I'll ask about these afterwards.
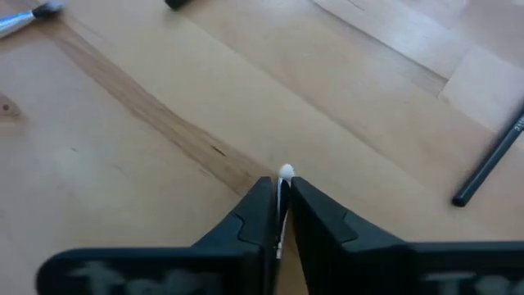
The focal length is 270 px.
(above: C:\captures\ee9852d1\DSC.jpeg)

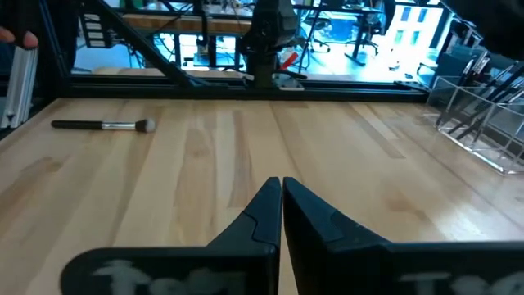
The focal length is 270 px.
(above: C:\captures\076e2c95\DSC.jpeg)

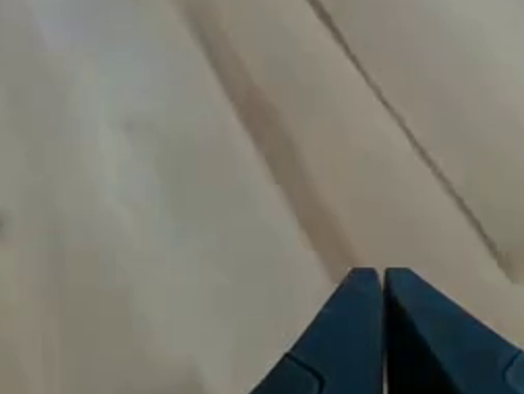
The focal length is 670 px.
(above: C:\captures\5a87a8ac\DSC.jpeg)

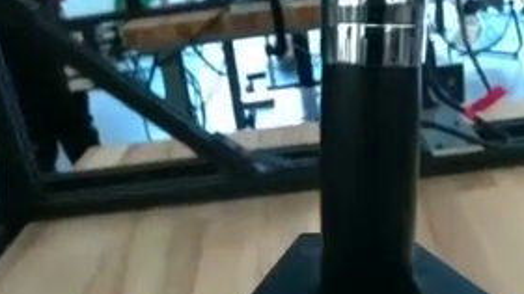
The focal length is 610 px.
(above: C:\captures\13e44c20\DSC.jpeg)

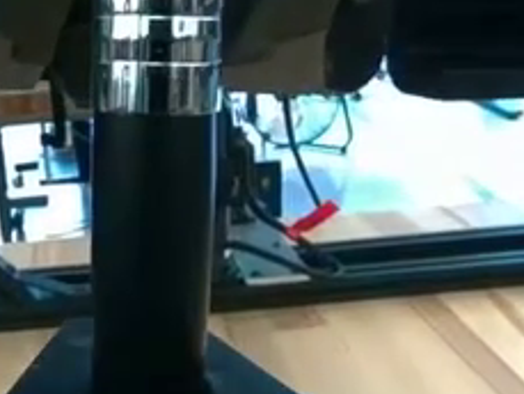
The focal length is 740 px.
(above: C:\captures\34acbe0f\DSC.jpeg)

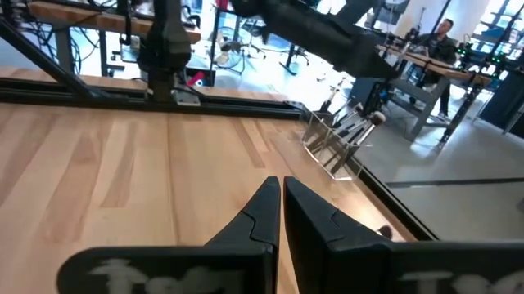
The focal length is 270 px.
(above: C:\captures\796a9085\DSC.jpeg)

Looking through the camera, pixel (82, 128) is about 18 inches away.
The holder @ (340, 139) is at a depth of 20 inches.
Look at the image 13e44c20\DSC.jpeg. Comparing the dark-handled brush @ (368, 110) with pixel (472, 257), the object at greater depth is pixel (472, 257).
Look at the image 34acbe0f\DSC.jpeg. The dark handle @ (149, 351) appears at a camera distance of 3 inches.
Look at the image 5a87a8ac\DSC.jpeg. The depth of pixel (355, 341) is 3 inches.
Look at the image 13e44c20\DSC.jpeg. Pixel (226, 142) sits 22 inches from the camera.
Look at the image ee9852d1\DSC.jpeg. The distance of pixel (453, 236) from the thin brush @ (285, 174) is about 3 inches.
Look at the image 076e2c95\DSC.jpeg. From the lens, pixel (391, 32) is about 165 inches away.
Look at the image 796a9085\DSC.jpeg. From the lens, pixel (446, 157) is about 112 inches away.
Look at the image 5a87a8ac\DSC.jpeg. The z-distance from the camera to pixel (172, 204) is 8 inches.
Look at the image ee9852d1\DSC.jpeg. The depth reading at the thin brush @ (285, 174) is 4 inches.
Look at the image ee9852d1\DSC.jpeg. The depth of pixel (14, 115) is 5 inches.
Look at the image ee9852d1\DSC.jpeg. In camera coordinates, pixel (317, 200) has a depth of 3 inches.
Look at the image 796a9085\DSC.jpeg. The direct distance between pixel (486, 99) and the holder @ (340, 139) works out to 194 inches.
